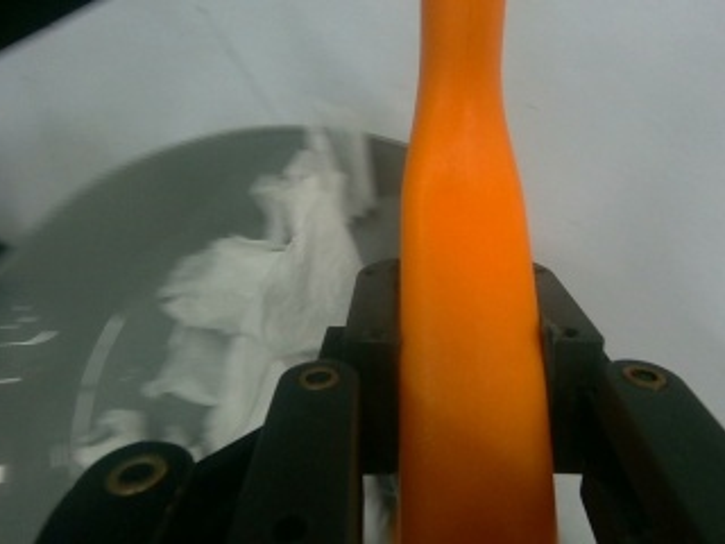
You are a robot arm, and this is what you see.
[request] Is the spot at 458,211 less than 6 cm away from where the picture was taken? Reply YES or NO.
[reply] NO
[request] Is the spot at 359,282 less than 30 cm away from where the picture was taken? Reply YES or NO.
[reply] YES
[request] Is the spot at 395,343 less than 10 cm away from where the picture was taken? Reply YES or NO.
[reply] YES
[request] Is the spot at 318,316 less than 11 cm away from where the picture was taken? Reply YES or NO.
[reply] NO
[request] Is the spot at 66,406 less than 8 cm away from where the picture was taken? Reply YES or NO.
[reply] NO
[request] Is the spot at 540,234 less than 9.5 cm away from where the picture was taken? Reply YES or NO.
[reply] NO
